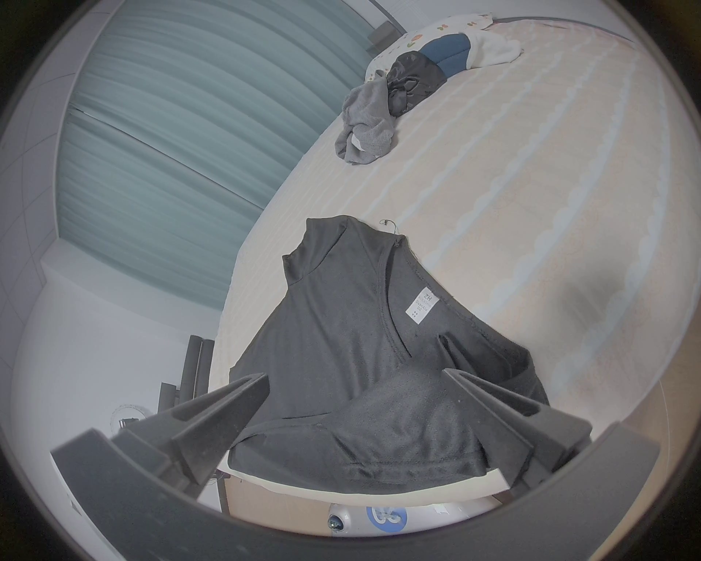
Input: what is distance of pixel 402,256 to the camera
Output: About 213 mm from the camera.
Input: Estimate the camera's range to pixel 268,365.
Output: Roughly 335 mm from the viewpoint.
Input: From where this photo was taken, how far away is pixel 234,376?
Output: Around 451 mm.
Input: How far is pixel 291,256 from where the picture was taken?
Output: Pixel 291,256 sits about 422 mm away.
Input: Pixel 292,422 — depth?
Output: I'd estimate 225 mm.
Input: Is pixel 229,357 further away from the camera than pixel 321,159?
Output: no
